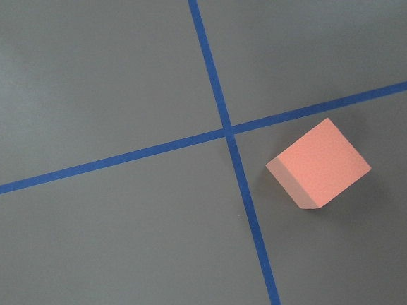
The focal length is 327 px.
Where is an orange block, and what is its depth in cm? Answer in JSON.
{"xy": [318, 163], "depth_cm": 30.7}
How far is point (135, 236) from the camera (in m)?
0.371
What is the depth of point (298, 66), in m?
0.375
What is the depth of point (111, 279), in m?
0.368
